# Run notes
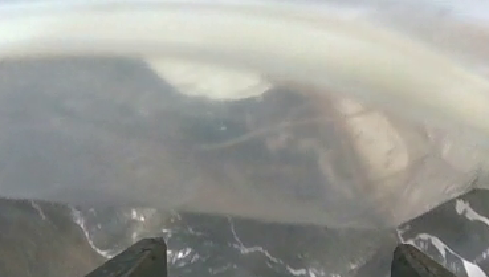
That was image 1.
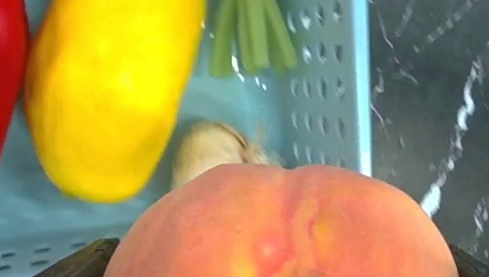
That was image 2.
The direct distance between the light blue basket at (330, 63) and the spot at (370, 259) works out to 0.14m.
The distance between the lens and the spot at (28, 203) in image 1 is 0.20m.
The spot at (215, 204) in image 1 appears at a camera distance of 0.20m.
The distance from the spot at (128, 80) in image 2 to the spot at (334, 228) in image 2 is 0.13m.
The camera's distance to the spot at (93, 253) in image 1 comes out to 0.19m.
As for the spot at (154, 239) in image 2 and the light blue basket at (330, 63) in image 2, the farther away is the light blue basket at (330, 63) in image 2.
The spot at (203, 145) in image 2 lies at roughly 0.25m from the camera.
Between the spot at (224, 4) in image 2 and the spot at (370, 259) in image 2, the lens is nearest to the spot at (370, 259) in image 2.
